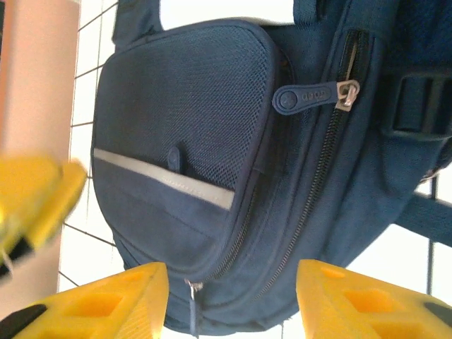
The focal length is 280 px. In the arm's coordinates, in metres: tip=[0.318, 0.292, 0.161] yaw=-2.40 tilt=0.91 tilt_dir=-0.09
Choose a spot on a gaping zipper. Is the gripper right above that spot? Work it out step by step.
Gaping zipper: at (354, 63)
Going straight down, the gripper lands at: (329, 250)
Gap right in the picture ≈ 0.028 m
Gap up in the picture ≈ 0.093 m
Picture right, in the arm's axes = (cos(yaw), sin(yaw)) = (cos(-2.40), sin(-2.40)) = (-0.737, -0.675)
Picture up, in the arm's axes = (-sin(yaw), cos(yaw)) = (0.675, -0.737)
Move = gap right × picture right + gap up × picture up = 0.028 × (-0.737, -0.675) + 0.093 × (0.675, -0.737) = (0.042, -0.087) m
New position = tip + move = (0.318, 0.292) + (0.042, -0.087) = (0.360, 0.205) m
Distance to move = √(0.042² + (-0.087)²) = 0.097 m
Lined up (within 0.02 m)? 0.097 ≥ 0.02, so no
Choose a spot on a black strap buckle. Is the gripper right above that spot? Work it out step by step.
Black strap buckle: at (413, 97)
Going straight down, the gripper lands at: (329, 250)
Gap right in the picture ≈ 0.048 m
Gap up in the picture ≈ 0.076 m
Picture right, in the arm's axes = (cos(yaw), sin(yaw)) = (cos(-2.40), sin(-2.40)) = (-0.737, -0.675)
Picture up, in the arm's axes = (-sin(yaw), cos(yaw)) = (0.675, -0.737)
Move = gap right × picture right + gap up × picture up = 0.048 × (-0.737, -0.675) + 0.076 × (0.675, -0.737) = (0.016, -0.088) m
New position = tip + move = (0.318, 0.292) + (0.016, -0.088) = (0.334, 0.204) m
Distance to move = √(0.016² + (-0.088)²) = 0.089 m
Lined up (within 0.02 m)? 0.089 ≥ 0.02, so no
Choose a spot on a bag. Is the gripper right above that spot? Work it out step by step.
Bag: at (256, 150)
Going straight down, the gripper lands at: (329, 250)
Gap right in the picture ≈ -0.013 m
Gap up in the picture ≈ 0.051 m
Picture right, in the arm's axes = (cos(yaw), sin(yaw)) = (cos(-2.40), sin(-2.40)) = (-0.737, -0.675)
Picture up, in the arm's axes = (-sin(yaw), cos(yaw)) = (0.675, -0.737)
Move = gap right × picture right + gap up × picture up = -0.013 × (-0.737, -0.675) + 0.051 × (0.675, -0.737) = (0.044, -0.029) m
New position = tip + move = (0.318, 0.292) + (0.044, -0.029) = (0.362, 0.263) m
Distance to move = √(0.044² + (-0.029)²) = 0.053 m
Lined up (within 0.02 m)? 0.053 ≥ 0.02, so no
